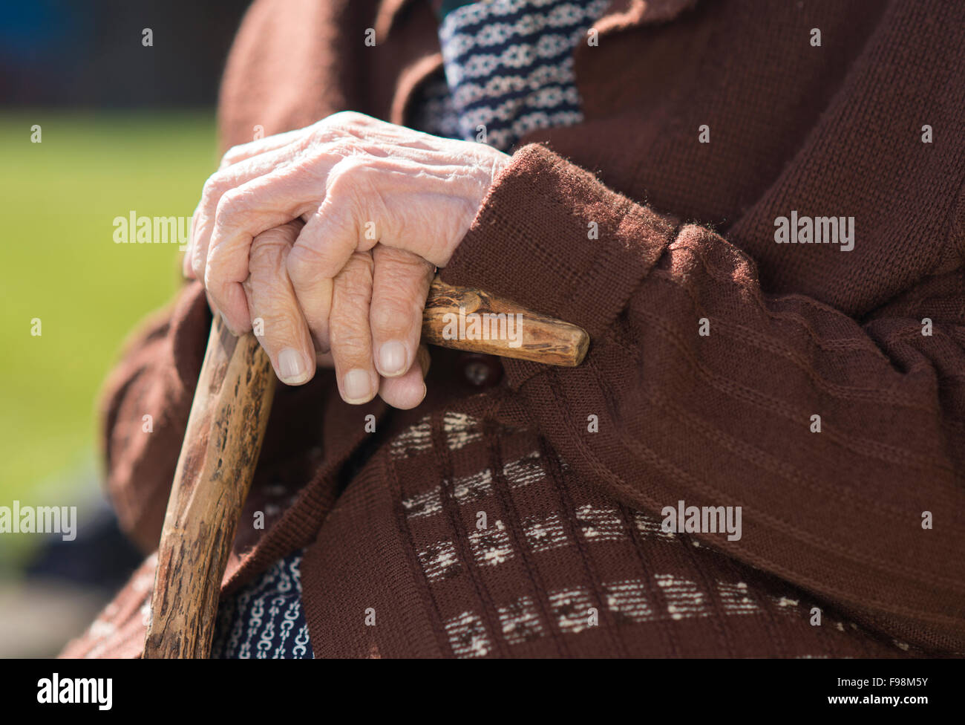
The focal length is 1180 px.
Is point (611, 30) more remote from the camera than point (480, 226)?
Answer:
yes
Point (330, 53) vs point (537, 191): is the first one nearer the camera?
Answer:
no
What's the camera depth reading for the wooden walking stick? No need to be exact. Spell it out.
Answer:
six hundred eleven millimetres
